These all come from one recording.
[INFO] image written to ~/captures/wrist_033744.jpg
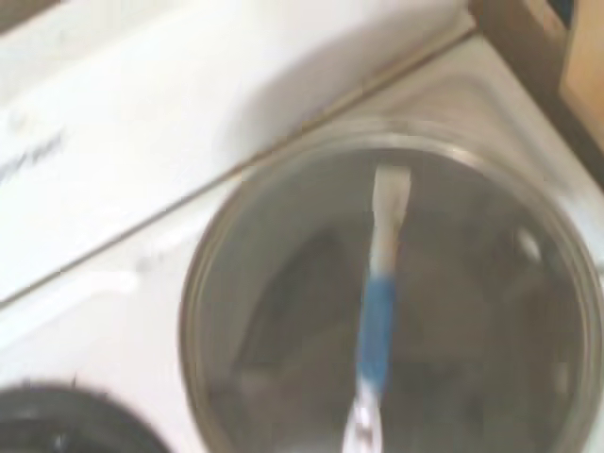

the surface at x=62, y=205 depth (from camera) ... 29.2 centimeters.
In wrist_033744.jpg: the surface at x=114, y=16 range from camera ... 23.4 centimeters.
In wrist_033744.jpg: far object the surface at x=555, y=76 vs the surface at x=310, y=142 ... The surface at x=555, y=76.
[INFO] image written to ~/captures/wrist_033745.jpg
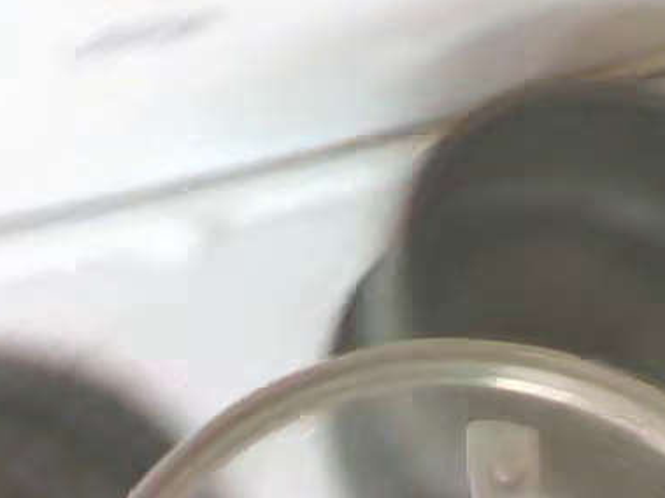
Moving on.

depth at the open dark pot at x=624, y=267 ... 39.4 centimeters.
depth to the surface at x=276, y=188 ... 42.2 centimeters.
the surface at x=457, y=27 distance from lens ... 38.8 centimeters.
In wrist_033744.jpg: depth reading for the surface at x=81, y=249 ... 32.5 centimeters.
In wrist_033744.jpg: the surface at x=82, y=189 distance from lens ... 29.0 centimeters.
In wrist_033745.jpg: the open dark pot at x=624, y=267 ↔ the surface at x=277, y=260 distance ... 13.2 centimeters.
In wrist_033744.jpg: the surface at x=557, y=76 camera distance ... 32.6 centimeters.
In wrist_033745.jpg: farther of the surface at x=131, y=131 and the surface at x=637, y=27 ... The surface at x=637, y=27.
